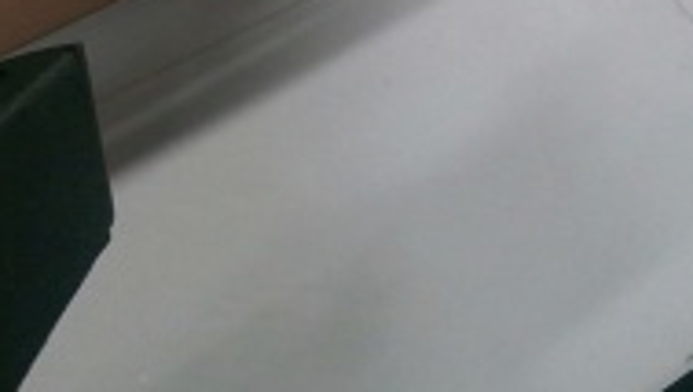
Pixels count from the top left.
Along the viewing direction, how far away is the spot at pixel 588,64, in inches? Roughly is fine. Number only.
7
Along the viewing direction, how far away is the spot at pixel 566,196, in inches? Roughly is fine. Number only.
6
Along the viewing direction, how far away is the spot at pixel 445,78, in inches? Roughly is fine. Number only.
7
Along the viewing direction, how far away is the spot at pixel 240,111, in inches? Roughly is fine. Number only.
6
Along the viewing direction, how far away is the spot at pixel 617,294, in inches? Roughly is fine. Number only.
6
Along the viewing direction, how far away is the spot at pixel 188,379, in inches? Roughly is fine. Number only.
6
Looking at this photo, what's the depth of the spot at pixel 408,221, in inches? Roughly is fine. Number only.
6
